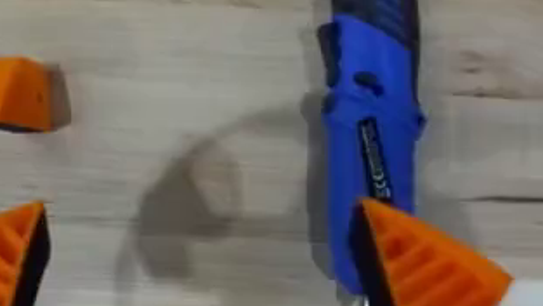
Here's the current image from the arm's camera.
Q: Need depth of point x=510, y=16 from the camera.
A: Around 395 mm.
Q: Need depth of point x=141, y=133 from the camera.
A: Around 380 mm.
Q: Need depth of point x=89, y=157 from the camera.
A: Around 377 mm.
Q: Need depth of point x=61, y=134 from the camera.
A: Around 377 mm.
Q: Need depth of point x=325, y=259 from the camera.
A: Around 385 mm.
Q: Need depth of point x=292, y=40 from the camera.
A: Around 387 mm.
